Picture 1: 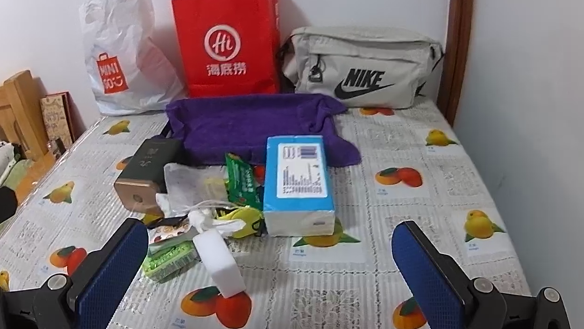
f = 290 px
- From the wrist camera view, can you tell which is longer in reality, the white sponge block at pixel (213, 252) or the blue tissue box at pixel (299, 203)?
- The blue tissue box.
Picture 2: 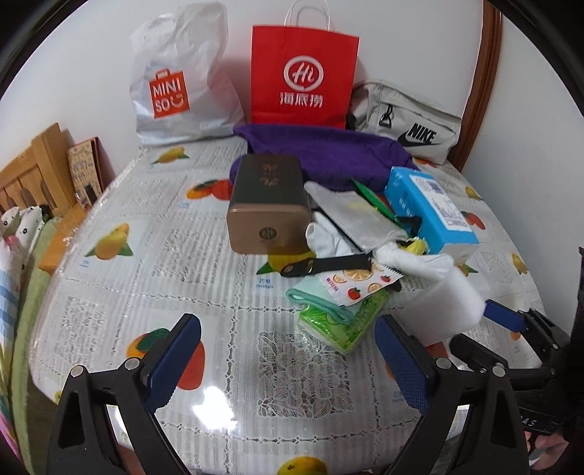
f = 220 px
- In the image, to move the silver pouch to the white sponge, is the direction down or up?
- Down.
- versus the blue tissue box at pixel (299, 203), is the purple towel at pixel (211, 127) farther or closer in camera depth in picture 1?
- Farther.
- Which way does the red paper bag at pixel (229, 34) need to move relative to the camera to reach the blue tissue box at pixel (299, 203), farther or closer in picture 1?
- Closer.
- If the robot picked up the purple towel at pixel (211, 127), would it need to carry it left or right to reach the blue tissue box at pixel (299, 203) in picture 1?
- Right.
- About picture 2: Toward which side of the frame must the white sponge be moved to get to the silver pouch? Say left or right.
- Left.
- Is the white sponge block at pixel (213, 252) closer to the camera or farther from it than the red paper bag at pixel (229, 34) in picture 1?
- Closer.
